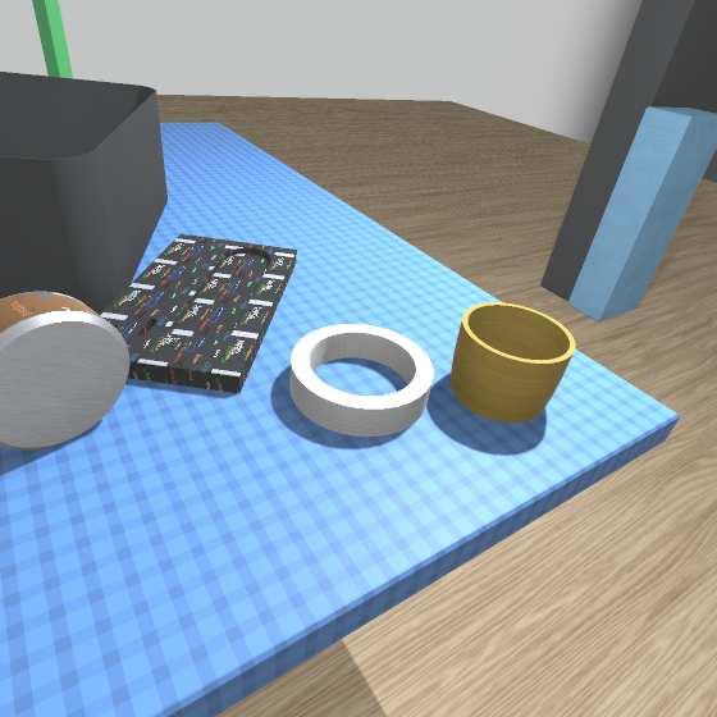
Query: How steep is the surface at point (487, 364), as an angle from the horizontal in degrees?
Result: roughly 89°
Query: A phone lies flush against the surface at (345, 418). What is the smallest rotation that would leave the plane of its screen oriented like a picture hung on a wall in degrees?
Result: roughly 0°
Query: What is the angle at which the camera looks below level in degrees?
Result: roughly 35°
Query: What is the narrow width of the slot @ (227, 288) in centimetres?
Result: roughly 5 cm
